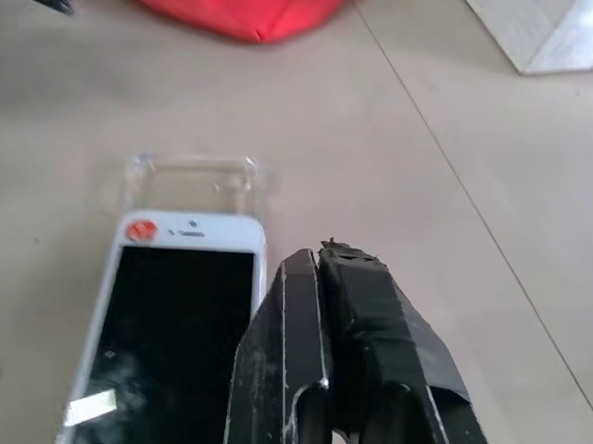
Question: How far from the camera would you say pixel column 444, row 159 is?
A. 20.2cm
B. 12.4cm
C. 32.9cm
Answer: A. 20.2cm

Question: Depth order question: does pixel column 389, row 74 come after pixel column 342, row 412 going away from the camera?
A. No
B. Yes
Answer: B. Yes

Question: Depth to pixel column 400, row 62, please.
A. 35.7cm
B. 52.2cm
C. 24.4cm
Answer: C. 24.4cm

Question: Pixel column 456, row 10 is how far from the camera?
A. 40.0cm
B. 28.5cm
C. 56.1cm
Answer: B. 28.5cm

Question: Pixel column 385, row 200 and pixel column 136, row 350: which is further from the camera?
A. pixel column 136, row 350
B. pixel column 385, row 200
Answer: B. pixel column 385, row 200

